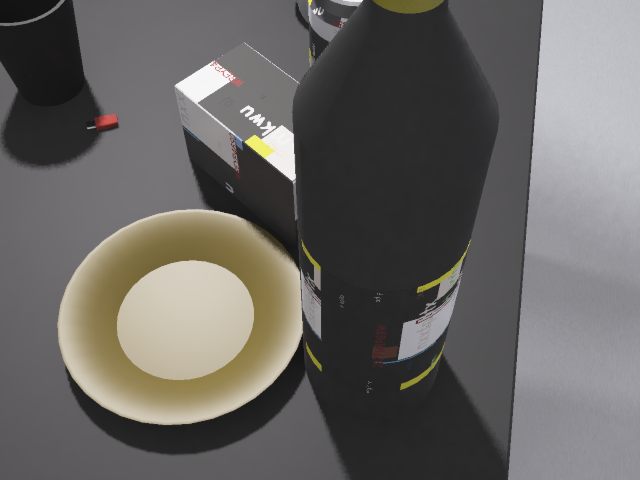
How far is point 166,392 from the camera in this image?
51.5 centimetres

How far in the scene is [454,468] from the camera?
1.627 feet

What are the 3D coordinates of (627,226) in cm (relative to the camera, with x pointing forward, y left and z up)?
(168.1, -63.2, 2.8)

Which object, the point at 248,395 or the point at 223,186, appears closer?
the point at 248,395

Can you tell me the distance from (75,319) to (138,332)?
0.137ft

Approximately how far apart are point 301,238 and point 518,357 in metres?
1.189

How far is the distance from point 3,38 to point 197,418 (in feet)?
1.047

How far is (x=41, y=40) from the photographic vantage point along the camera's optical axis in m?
0.610

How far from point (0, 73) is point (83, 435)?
345mm

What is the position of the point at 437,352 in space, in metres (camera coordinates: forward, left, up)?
(0.476, -0.068, -0.065)

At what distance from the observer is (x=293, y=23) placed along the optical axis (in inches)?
28.72

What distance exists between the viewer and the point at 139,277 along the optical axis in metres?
0.571

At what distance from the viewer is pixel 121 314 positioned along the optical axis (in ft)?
1.819

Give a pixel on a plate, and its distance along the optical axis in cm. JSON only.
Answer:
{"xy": [181, 317], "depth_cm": 55.3}

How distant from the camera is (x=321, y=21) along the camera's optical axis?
1.870 ft

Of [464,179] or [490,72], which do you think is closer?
[464,179]

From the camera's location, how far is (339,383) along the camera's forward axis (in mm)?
483

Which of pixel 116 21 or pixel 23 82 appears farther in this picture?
pixel 116 21
